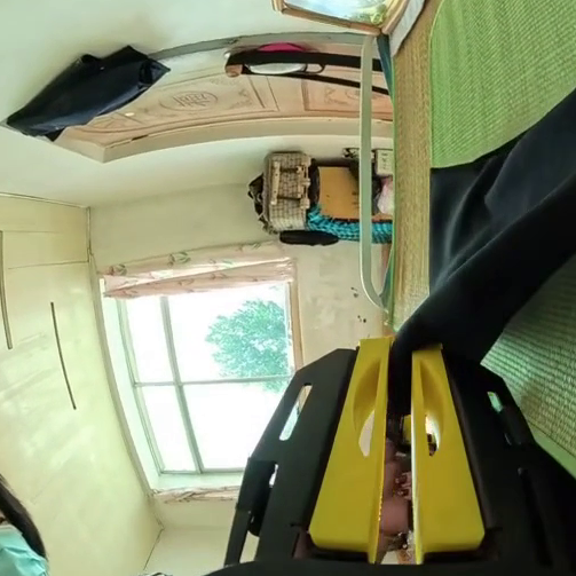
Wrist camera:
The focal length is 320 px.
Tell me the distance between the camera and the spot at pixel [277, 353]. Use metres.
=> 3.71 metres.
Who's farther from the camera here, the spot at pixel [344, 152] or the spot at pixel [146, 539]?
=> The spot at pixel [146, 539].
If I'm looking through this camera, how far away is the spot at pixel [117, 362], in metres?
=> 3.94 metres.
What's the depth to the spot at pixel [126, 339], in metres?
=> 4.04 metres.
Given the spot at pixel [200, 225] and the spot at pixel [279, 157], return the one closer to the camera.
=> The spot at pixel [279, 157].
